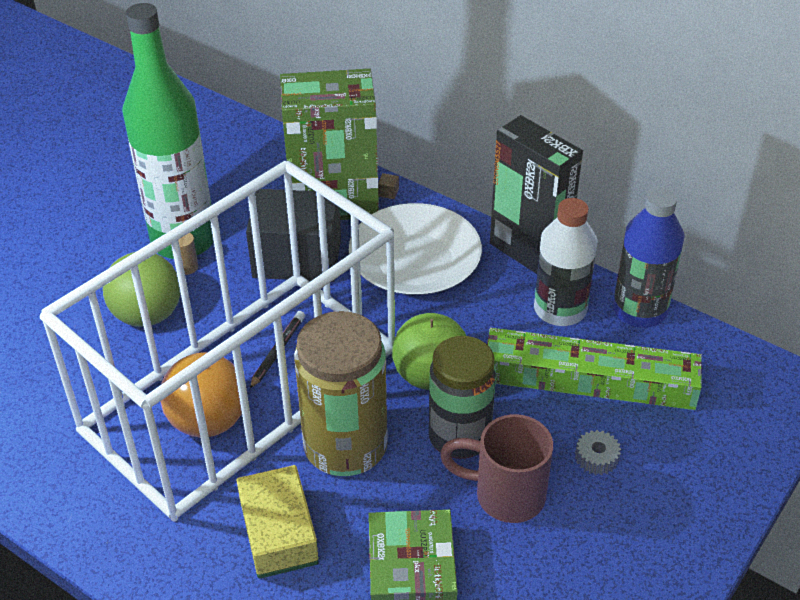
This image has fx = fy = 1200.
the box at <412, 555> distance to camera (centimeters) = 105.9
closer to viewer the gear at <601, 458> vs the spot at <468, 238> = gear at <601, 458>
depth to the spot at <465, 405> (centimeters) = 110.3
